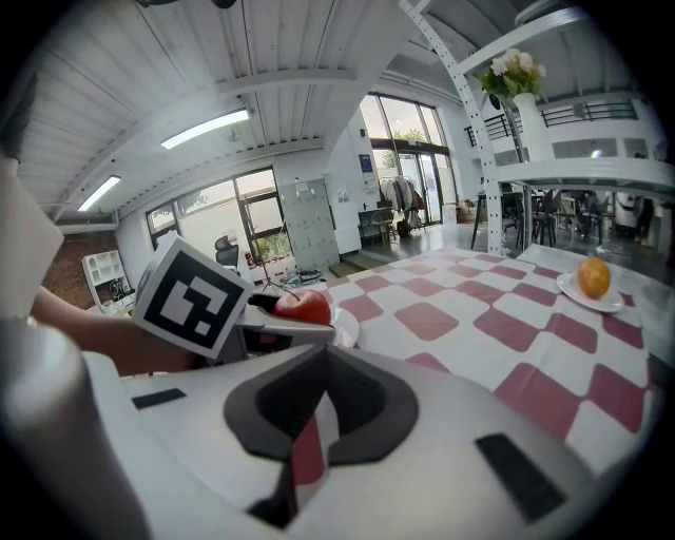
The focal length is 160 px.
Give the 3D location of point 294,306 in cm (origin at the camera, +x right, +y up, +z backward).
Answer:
(-4.4, -4.5, -18.9)

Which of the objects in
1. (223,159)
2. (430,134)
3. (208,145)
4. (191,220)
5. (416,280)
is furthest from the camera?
(430,134)

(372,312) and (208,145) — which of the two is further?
(208,145)

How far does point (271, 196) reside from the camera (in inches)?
127.87

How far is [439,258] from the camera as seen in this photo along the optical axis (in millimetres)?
433

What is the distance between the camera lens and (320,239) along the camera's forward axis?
305.2cm

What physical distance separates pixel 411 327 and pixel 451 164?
6.698 meters

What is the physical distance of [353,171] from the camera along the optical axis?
321.9cm

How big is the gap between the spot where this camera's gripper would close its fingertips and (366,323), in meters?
0.153

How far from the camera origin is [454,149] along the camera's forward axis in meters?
3.777

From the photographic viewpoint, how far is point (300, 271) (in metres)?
3.112

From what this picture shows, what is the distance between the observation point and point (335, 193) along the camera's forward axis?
3.007 meters

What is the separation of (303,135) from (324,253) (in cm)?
247.2

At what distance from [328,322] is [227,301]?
0.416 ft

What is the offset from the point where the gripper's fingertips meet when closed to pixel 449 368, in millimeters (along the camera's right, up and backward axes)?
(129, -50, -20)

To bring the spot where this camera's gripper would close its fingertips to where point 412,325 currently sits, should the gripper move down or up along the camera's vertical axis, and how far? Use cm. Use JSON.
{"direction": "down", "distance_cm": 2.8}

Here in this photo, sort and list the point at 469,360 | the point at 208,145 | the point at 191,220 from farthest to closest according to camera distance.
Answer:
1. the point at 191,220
2. the point at 208,145
3. the point at 469,360

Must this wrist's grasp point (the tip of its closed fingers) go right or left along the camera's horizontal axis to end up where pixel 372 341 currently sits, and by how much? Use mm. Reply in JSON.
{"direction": "right", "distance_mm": 63}

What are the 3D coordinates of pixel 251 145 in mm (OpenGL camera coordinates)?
(-1553, 2429, -2460)

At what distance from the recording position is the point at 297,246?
301.0 cm

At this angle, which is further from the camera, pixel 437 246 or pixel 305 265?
pixel 305 265

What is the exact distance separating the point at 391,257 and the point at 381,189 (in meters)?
2.215

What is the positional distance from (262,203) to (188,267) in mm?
3773

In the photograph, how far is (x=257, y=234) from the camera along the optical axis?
3.372m

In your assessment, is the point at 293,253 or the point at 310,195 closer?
the point at 310,195

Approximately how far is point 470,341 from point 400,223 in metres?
3.955

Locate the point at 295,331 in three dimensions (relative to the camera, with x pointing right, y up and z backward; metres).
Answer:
(-0.033, -0.058, -0.142)
